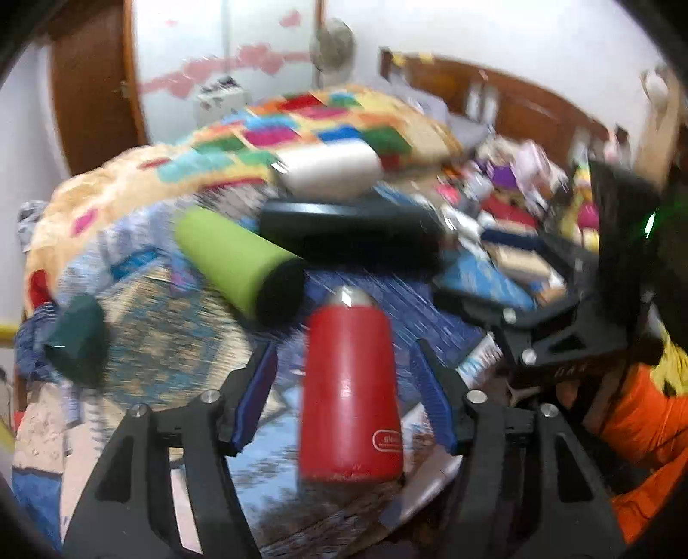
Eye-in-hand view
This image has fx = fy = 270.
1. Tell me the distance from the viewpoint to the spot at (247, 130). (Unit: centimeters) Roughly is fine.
68 centimeters from the camera.
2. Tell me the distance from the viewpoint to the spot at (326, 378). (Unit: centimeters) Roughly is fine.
13 centimeters from the camera.
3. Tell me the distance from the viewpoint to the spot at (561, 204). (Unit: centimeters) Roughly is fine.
53 centimeters from the camera.
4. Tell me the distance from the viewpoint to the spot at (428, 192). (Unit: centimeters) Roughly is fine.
79 centimeters from the camera.
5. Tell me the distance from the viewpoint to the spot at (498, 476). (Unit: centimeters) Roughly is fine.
4 centimeters from the camera.
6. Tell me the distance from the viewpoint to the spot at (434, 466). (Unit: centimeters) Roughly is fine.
15 centimeters from the camera.
